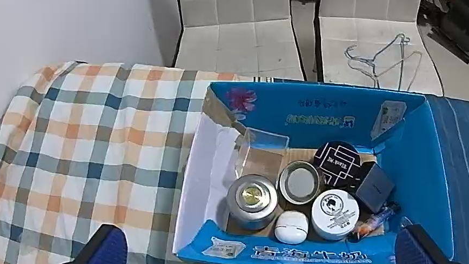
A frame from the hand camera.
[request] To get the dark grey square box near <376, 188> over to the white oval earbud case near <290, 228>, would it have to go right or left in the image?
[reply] left
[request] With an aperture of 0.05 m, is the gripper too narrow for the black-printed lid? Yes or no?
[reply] yes
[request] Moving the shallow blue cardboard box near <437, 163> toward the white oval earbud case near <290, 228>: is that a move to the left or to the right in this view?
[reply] left
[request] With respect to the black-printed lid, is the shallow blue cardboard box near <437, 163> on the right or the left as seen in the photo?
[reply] right
